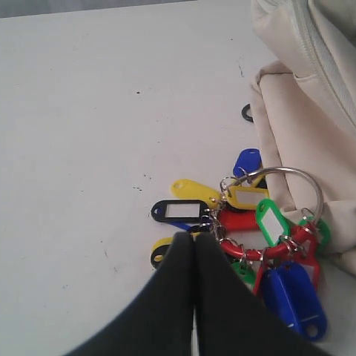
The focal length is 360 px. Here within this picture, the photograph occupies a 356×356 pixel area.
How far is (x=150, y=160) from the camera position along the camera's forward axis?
35.4cm

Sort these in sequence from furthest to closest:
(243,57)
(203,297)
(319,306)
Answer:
(243,57), (319,306), (203,297)

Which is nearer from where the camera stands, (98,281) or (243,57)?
(98,281)

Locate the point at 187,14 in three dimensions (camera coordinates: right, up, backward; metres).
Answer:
(0.017, 0.272, -0.602)

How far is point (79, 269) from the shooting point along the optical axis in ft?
0.901

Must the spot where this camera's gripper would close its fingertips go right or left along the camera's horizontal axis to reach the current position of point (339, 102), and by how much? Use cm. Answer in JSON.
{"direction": "right", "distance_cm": 8.9}

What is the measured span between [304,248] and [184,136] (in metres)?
0.182

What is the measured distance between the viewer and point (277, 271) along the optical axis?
23.4 cm

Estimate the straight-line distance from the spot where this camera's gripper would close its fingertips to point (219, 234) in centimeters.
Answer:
16.1

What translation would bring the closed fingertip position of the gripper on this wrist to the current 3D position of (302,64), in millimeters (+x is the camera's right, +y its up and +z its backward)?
(71, 97, -101)

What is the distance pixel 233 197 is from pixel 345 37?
0.137 m

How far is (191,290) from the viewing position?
3.43 inches

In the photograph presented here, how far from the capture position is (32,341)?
24.0 centimetres

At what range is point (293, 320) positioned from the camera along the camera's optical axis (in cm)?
22.1

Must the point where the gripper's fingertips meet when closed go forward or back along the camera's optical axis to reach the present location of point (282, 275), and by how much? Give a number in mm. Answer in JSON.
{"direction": "forward", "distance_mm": 112}

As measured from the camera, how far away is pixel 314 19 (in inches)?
8.19

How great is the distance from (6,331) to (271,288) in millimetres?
173

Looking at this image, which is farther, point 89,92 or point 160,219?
point 89,92

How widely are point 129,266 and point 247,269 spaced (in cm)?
8.6

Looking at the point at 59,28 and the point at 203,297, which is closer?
the point at 203,297

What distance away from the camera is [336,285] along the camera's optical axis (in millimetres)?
247

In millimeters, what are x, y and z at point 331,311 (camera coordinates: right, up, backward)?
(98, -85, -236)

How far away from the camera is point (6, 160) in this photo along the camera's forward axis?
37.4cm

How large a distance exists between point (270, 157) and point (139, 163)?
123mm

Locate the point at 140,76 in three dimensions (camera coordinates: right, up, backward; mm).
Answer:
(-49, 133, -473)

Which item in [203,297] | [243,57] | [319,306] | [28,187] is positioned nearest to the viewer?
[203,297]

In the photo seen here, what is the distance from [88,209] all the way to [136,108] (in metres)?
0.152
